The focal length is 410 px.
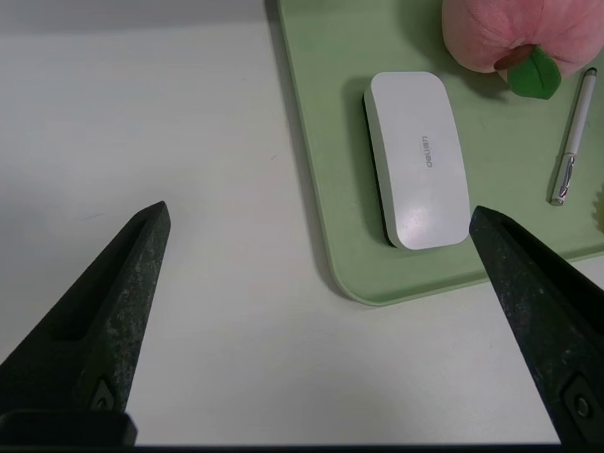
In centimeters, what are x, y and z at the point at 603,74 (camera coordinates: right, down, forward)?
(28.0, -14.1, 38.4)

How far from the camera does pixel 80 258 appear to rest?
249 millimetres

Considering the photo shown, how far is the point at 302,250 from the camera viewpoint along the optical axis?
28.6cm

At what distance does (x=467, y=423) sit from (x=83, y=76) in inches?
14.36

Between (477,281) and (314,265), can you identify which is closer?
(314,265)

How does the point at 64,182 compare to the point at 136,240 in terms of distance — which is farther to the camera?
the point at 64,182

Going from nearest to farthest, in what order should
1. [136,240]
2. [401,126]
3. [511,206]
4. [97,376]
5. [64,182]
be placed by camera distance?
[97,376] < [136,240] < [64,182] < [401,126] < [511,206]

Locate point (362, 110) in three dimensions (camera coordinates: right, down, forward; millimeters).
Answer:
(46, -89, 313)

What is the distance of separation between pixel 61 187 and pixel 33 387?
22.4 cm

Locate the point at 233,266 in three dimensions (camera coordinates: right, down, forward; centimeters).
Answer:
(-4.6, 2.7, 27.2)

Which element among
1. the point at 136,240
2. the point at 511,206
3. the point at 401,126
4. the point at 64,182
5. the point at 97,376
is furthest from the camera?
the point at 511,206

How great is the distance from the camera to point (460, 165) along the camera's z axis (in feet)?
0.957

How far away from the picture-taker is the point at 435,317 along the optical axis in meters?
0.305

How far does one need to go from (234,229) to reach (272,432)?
5.34 inches

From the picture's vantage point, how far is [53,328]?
7.4cm

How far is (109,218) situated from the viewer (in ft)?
0.841

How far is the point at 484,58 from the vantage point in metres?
0.305

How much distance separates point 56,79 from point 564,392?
1.012 feet

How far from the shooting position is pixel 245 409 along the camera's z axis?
261mm

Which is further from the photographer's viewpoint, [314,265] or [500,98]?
[500,98]

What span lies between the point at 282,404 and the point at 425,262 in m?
0.144

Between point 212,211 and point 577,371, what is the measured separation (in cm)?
23.0

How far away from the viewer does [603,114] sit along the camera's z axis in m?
0.377
